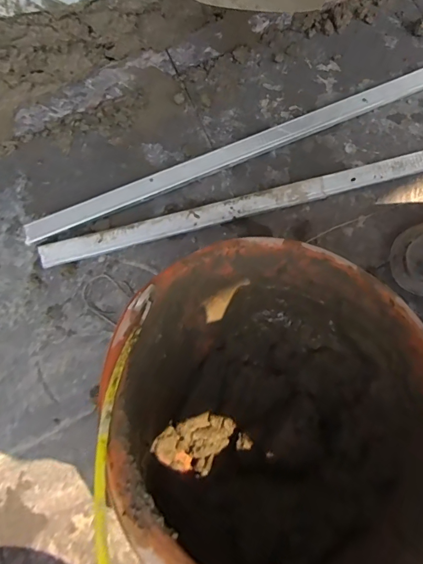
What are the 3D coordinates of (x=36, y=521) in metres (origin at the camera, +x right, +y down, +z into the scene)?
(-0.183, 0.253, 0.571)

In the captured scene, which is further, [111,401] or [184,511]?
[184,511]

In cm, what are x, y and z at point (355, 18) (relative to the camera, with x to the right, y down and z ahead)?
(22.6, -41.9, 51.2)

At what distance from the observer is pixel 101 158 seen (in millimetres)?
587

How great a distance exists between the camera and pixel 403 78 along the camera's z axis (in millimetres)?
482

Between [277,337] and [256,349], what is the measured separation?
2.8 centimetres

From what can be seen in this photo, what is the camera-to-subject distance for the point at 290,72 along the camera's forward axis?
533 millimetres

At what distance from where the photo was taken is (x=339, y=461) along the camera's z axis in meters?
0.397

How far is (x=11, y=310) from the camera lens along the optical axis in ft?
1.953

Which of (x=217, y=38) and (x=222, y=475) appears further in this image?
(x=217, y=38)

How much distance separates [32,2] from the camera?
39.0cm

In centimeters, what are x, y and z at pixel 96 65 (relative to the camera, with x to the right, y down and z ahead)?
(-15.2, -29.1, 50.3)

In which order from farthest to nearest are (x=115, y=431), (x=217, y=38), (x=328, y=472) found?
1. (x=217, y=38)
2. (x=328, y=472)
3. (x=115, y=431)

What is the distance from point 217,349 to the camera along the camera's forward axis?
1.567ft

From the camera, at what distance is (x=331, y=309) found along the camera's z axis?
0.433 meters

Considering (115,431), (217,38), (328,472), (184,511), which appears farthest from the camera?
(217,38)

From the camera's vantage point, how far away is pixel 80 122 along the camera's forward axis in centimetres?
58.8

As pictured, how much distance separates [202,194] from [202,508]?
13.85 inches

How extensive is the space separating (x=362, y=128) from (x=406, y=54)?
5.88 inches

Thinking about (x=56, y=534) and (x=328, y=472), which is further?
(x=56, y=534)

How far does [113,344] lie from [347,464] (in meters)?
0.243

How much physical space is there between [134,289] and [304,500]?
1.032 ft

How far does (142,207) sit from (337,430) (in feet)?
1.208
